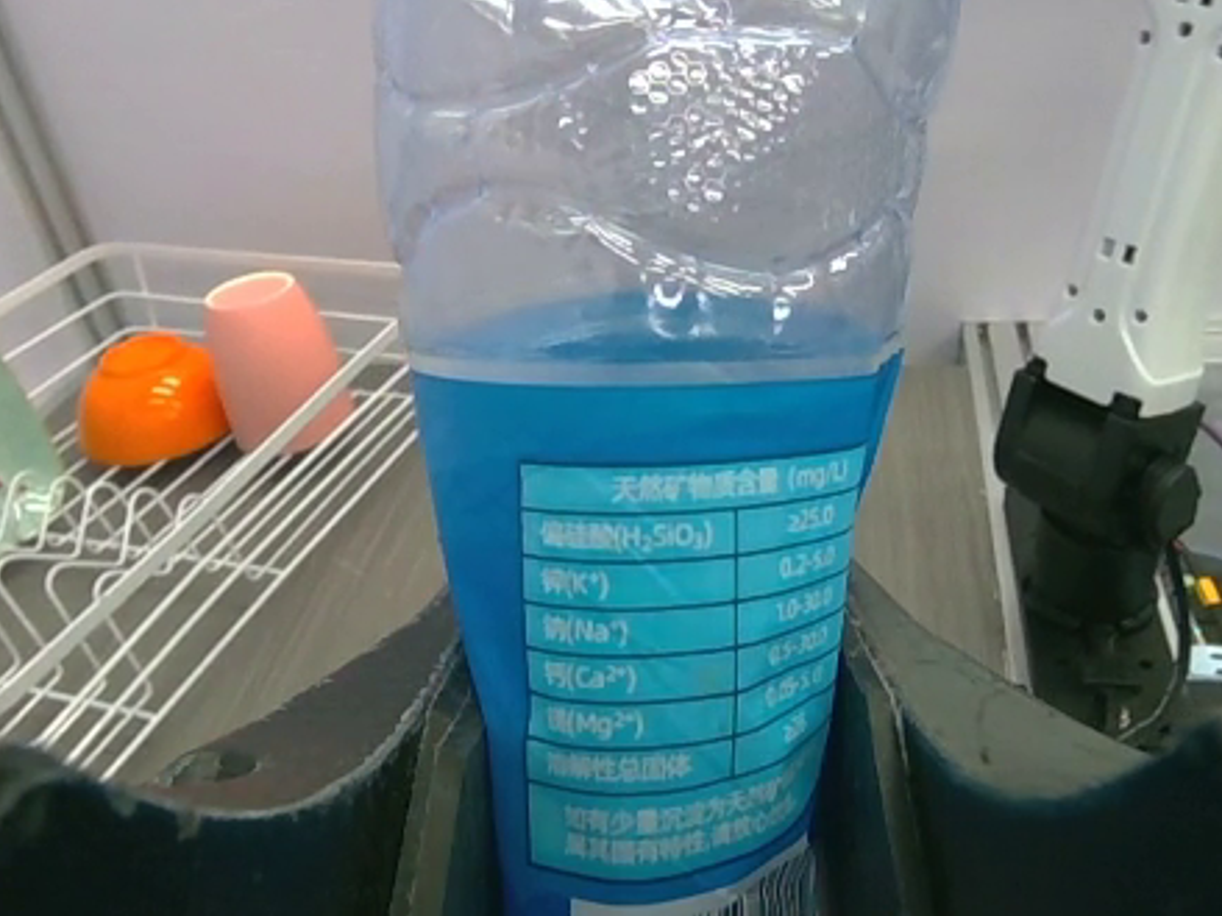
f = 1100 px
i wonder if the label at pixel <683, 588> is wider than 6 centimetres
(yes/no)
No.
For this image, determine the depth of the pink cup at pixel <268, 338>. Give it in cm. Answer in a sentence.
From where the picture was taken, the pink cup at pixel <268, 338> is about 69.5 centimetres away.
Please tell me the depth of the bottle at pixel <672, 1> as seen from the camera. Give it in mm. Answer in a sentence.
The bottle at pixel <672, 1> lies at roughly 83 millimetres from the camera.
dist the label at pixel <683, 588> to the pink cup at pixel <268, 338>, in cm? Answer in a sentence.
distance from the label at pixel <683, 588> to the pink cup at pixel <268, 338> is roughly 67.2 centimetres
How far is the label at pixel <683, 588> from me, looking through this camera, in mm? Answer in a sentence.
Measured from the camera, the label at pixel <683, 588> is 83 millimetres away.
